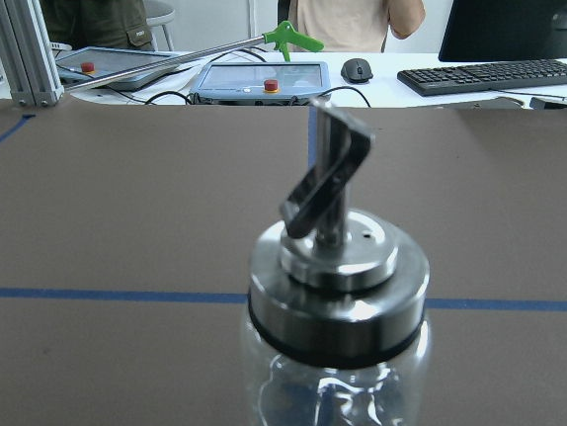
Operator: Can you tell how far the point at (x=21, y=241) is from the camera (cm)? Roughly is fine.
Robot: I'd say 41 cm.
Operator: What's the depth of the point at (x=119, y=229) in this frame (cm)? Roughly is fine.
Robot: Looks like 42 cm.
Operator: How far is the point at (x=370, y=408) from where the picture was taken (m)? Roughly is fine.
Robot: Looks like 0.13 m.
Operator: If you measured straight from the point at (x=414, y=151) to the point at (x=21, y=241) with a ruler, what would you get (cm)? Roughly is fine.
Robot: They're about 43 cm apart.
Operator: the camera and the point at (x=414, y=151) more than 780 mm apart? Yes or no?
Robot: no
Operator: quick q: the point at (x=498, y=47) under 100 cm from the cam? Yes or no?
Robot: yes
